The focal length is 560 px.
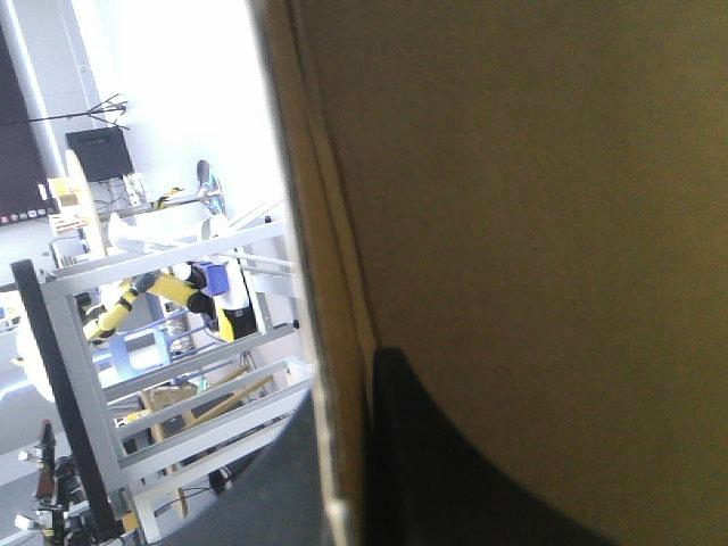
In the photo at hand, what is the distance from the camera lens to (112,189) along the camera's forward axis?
16.023 feet

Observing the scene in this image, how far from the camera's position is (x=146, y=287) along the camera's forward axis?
3.738m

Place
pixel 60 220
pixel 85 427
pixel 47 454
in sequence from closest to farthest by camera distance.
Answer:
pixel 85 427
pixel 47 454
pixel 60 220

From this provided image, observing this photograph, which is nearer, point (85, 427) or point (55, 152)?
point (85, 427)

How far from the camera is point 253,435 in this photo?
6.321ft

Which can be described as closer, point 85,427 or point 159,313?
point 85,427

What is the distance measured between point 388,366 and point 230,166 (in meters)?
3.059

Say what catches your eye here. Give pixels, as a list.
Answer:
- board (535, 205)

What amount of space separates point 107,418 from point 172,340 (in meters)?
2.710

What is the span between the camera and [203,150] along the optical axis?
337.2cm

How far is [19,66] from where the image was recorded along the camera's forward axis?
4949 mm

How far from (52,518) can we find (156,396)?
1420 mm

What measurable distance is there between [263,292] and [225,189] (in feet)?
2.390

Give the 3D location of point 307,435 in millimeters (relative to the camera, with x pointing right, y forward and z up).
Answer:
(-8, 85, -29)

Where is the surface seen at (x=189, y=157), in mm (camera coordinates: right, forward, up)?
(-1099, 3645, 567)

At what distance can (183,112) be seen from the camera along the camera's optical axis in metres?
3.467

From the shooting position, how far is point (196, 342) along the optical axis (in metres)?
4.080

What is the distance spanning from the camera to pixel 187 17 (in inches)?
116.75
